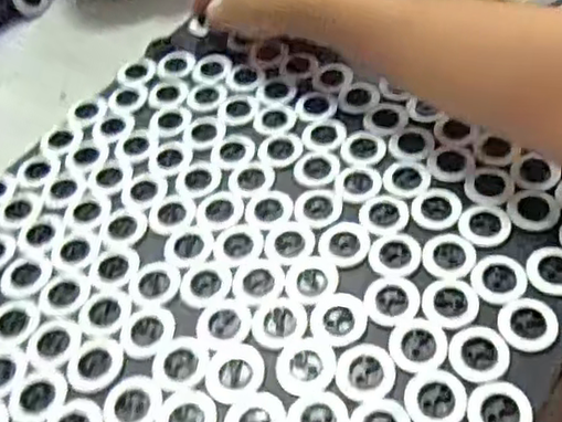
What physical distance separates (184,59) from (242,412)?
0.918 feet

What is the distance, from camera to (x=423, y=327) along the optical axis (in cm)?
36.9

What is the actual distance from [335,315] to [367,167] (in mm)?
104

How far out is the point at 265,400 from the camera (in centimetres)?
35.6

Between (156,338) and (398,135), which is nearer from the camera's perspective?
(156,338)

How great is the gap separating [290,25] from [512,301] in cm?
22.4

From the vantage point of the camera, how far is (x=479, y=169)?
431 millimetres

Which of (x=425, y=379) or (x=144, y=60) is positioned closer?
(x=425, y=379)

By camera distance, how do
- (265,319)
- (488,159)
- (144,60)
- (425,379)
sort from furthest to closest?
1. (144,60)
2. (488,159)
3. (265,319)
4. (425,379)

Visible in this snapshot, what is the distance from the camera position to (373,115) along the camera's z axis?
47.3cm

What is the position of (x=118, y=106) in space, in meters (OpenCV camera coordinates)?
(-0.111, -0.072, 0.517)

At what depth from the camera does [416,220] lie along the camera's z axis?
1.363ft

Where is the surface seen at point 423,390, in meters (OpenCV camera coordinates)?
(0.067, 0.083, 0.347)

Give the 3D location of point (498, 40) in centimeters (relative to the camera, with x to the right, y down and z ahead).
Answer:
(11.1, -8.7, 36.5)

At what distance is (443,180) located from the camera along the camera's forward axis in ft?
1.413

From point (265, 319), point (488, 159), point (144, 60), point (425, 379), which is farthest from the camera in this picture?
point (144, 60)

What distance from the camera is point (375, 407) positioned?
1.135 feet

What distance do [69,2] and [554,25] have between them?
414 millimetres

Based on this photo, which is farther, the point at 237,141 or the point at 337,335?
the point at 237,141

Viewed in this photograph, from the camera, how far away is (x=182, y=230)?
0.437 meters

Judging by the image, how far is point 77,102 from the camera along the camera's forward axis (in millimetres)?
522

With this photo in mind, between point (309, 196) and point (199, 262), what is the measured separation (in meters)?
0.075

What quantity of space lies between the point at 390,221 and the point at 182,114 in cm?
16.9
